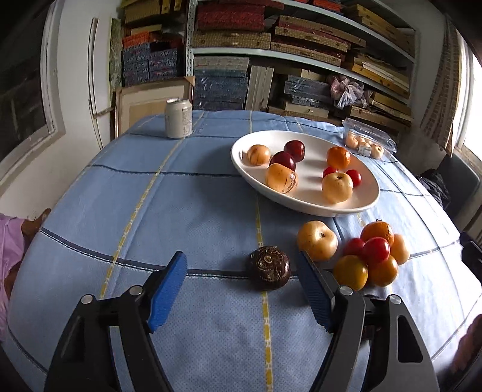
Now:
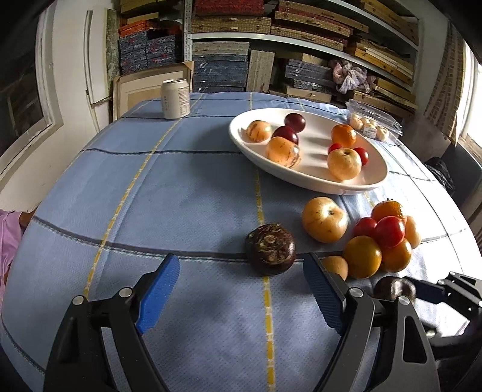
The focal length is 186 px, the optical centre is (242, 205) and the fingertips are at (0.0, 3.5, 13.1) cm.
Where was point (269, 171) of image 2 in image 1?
[268, 195]
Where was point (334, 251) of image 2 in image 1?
[325, 268]
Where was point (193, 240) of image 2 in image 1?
[199, 259]
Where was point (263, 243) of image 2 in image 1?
[262, 263]
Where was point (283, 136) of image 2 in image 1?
[281, 162]
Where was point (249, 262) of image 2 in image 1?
[250, 279]
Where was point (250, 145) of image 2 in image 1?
[250, 169]
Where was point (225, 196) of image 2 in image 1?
[227, 219]
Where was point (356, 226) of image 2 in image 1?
[346, 246]
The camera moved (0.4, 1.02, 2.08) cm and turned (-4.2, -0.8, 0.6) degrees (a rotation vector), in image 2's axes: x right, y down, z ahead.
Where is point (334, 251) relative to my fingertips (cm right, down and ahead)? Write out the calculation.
In image 1: (325, 268)
Lens distortion: too large to triangulate
Depth ≈ 15.9 cm
Right of the camera ≈ 8.9 cm
Down from the camera ≈ 4.4 cm
Offset = (right, down, depth) - fingertips = (8.9, 4.4, 15.9) - (0.0, 3.5, 13.1) = (8.9, 0.9, 2.8) cm
If I closed now, would that point be between the fingertips? no
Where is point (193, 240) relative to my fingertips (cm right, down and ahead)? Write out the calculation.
In image 1: (199, 259)
Lens distortion: too large to triangulate
Depth ≈ 16.0 cm
Right of the camera = (x - centre x) × depth / focal length = (193 - 242) × 16.0 / 186 = -4.2 cm
Down from the camera = (y - centre y) × depth / focal length = (240 - 205) × 16.0 / 186 = 3.0 cm
Offset = (right, down, depth) - fingertips = (-4.2, 3.0, 16.0) - (0.0, 3.5, 13.1) = (-4.2, -0.5, 2.9) cm
If I closed now, would that point be between the fingertips? no
